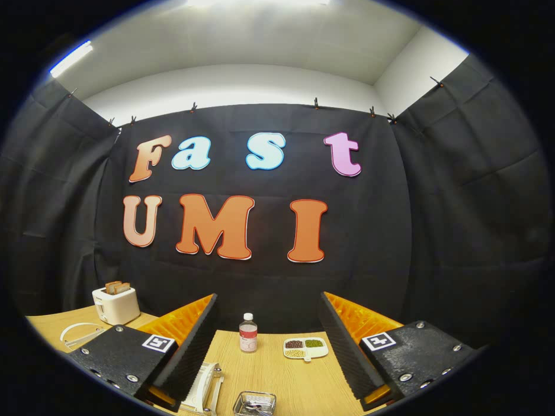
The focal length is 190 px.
The picture puts point [333, 100] at a depth of 125.3cm.
The z-distance from the camera to point [159, 247] is 77.6cm.
The distance between the lens and point [153, 91] is 123.9cm.
Point [123, 181] sits 88.1cm from the camera.
Point [340, 140] appears at a camera distance of 92.6cm.
The real-world distance between point [333, 100] and point [340, 140] is approximately 65.5cm.
In this image, the depth of point [294, 204] is roughly 82.2cm.
The distance from the camera to point [237, 231] is 79.0cm.
